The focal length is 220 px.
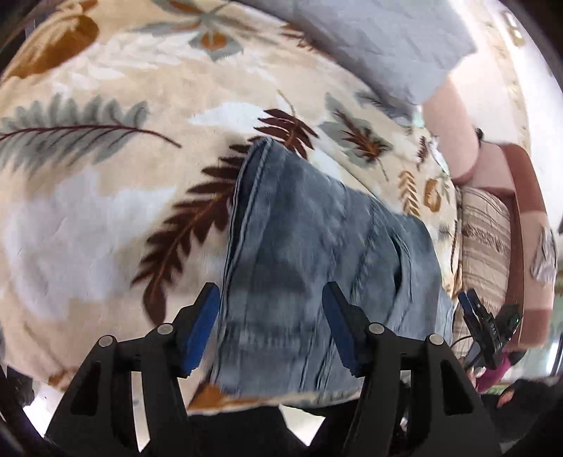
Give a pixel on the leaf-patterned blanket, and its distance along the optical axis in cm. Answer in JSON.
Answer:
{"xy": [115, 197], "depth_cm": 10.5}

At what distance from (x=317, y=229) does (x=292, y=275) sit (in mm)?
35

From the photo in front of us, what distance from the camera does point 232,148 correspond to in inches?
5.99

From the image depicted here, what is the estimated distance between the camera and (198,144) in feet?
0.452

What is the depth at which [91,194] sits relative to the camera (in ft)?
0.317

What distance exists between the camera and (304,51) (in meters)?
0.224

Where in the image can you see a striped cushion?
(487,246)

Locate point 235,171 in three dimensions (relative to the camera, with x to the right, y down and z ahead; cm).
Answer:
(-2.6, -4.3, 15.1)

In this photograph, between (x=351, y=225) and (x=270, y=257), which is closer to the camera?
(x=270, y=257)

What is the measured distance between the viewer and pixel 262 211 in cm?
13.1

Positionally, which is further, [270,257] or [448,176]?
[448,176]

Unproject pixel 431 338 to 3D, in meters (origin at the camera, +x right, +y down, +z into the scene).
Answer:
(0.064, 0.043, 0.061)

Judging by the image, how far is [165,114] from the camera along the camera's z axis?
0.415ft

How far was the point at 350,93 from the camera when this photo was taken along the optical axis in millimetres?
280

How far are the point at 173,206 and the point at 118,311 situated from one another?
0.074 m

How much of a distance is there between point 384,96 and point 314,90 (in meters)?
0.195

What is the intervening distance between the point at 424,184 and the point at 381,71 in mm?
277

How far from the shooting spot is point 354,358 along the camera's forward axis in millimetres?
65

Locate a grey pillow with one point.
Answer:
[380,39]

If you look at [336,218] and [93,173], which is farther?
[336,218]
